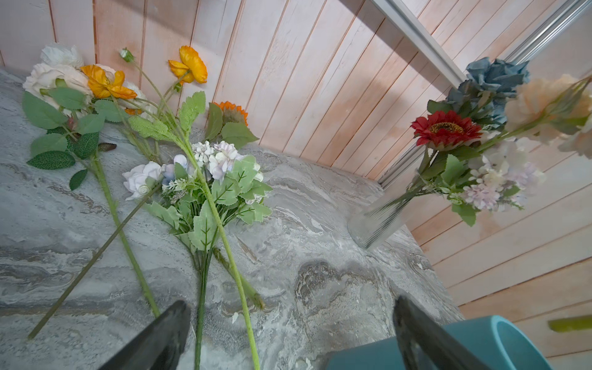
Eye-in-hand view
Centering the claw on the red bloom means moving it twenty-four centimetres right and two centimetres up.
Along the camera's viewing axis, the red bloom is thirty-two centimetres out.
From the viewpoint of this photo, the green stem at pixel (50, 314) is nineteen centimetres away.
The lateral and vertical move bringing the gripper in line with the green stem at pixel (50, 314) is twenty-one centimetres left and nine centimetres down.
